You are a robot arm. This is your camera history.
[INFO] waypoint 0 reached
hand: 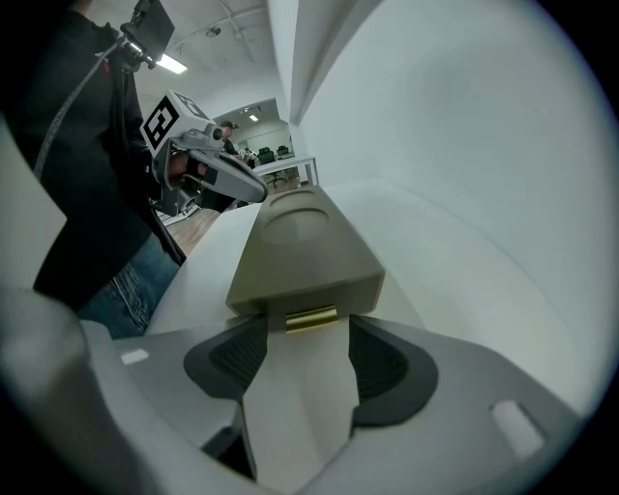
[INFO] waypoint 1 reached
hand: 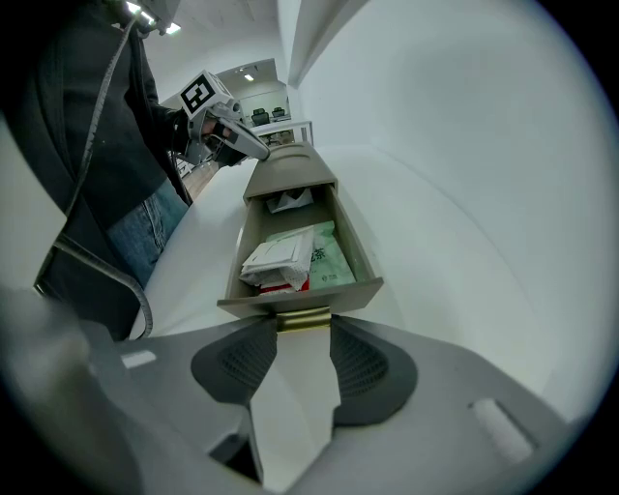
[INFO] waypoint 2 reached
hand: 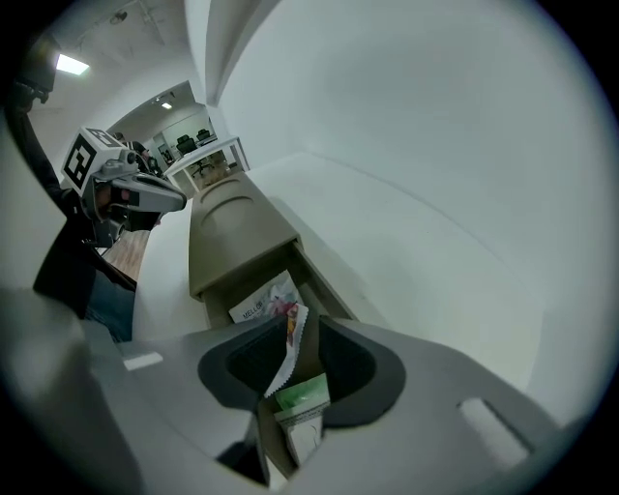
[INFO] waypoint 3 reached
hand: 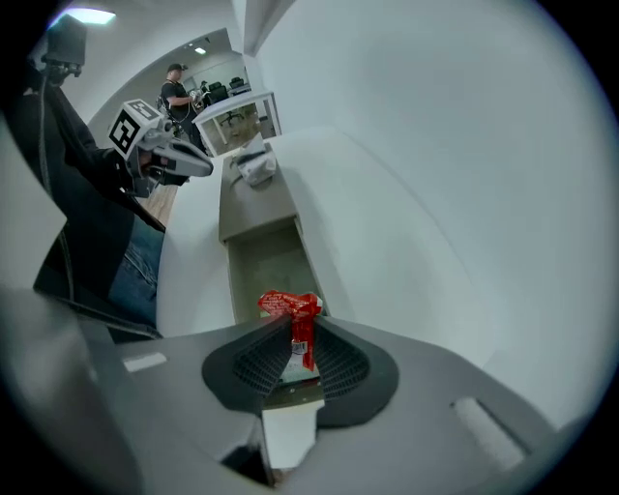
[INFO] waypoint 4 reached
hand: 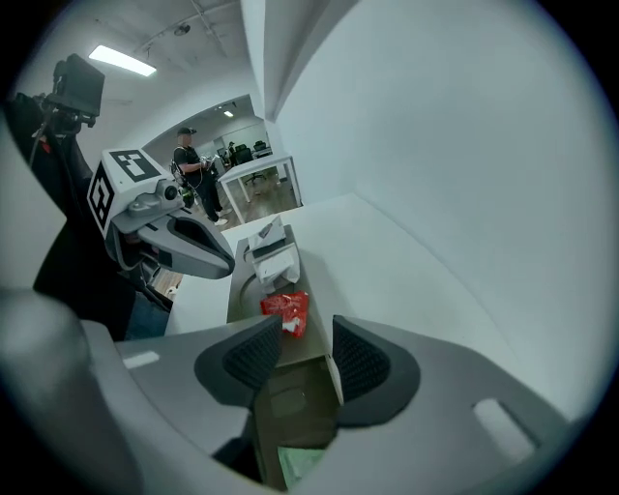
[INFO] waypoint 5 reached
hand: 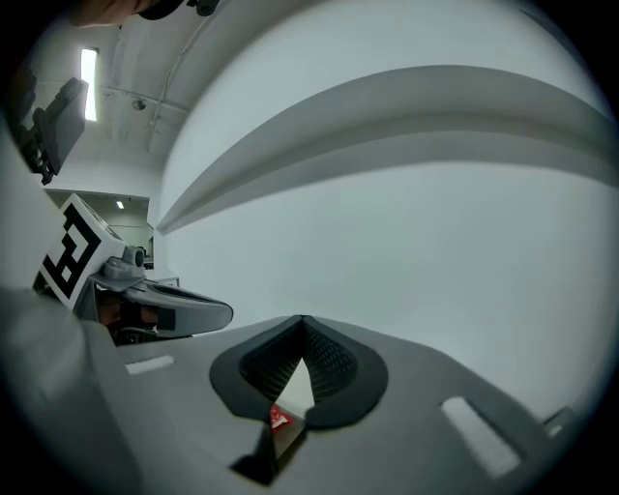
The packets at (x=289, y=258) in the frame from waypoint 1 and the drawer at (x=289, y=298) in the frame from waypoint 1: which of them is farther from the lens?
the packets

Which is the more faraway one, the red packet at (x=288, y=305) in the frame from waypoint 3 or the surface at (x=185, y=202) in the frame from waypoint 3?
the surface at (x=185, y=202) in the frame from waypoint 3

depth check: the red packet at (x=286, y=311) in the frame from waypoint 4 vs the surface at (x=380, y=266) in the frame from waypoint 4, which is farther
the surface at (x=380, y=266) in the frame from waypoint 4

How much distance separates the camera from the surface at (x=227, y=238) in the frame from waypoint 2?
approximately 5.8 inches

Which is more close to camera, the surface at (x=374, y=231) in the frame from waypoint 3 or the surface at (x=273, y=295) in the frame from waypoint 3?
the surface at (x=273, y=295) in the frame from waypoint 3

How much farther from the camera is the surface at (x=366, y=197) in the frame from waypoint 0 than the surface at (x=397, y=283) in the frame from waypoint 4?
5.4 inches

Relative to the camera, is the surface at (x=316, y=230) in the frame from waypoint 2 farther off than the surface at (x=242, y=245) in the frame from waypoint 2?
yes

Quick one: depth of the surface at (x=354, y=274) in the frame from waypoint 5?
approximately 15.4 inches

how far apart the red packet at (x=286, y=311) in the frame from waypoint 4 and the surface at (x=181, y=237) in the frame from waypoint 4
approximately 5.4 inches

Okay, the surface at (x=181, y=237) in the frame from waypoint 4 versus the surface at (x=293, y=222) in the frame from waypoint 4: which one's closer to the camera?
the surface at (x=181, y=237) in the frame from waypoint 4

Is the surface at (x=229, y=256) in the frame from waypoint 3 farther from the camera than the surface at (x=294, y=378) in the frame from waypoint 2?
yes

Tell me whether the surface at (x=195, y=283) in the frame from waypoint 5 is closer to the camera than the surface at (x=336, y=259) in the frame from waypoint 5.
no

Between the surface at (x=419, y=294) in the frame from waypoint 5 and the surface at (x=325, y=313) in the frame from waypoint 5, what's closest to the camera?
the surface at (x=419, y=294) in the frame from waypoint 5

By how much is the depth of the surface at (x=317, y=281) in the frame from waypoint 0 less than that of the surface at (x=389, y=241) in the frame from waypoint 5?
9.7 inches

